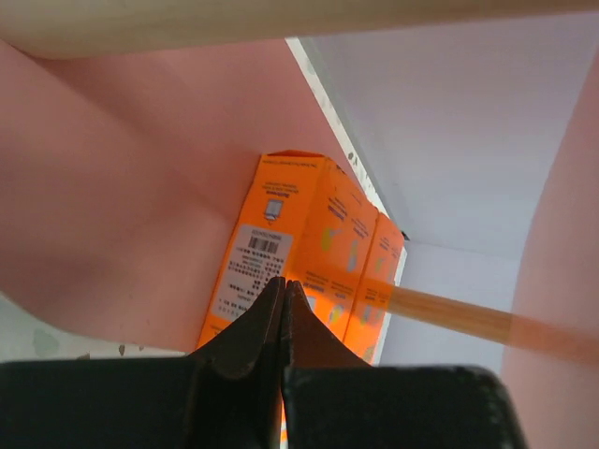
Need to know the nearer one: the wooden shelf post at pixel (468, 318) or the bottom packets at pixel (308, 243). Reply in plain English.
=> The bottom packets is closest.
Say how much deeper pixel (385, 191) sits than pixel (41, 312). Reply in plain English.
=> My estimate is 48.0 centimeters.
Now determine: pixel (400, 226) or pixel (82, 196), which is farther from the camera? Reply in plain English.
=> Pixel (400, 226) is further away.
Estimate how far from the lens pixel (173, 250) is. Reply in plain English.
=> It's roughly 17.2 centimeters from the lens.
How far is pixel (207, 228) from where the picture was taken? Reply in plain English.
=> Somewhere near 18.9 centimeters.
